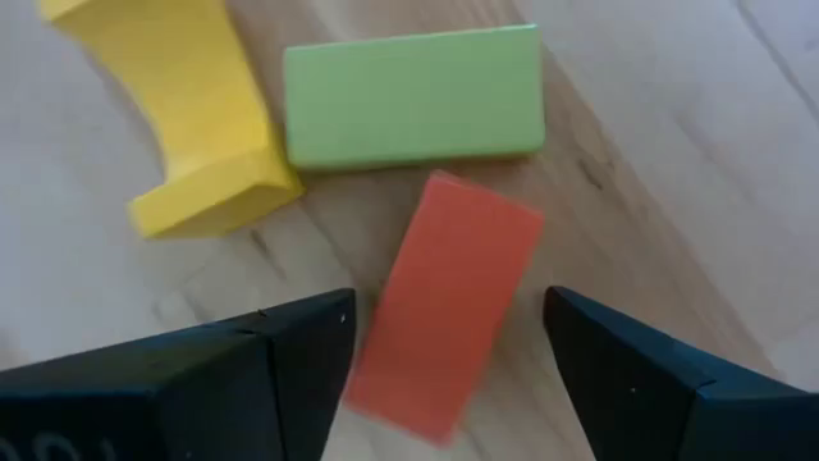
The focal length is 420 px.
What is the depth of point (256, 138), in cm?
9.3
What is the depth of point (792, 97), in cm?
10.2
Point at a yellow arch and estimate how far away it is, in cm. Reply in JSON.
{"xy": [195, 112], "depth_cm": 9.3}
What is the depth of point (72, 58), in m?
0.119
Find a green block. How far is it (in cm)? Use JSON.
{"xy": [412, 96], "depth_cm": 9.5}
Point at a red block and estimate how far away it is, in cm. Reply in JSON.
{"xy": [445, 305], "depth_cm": 9.5}
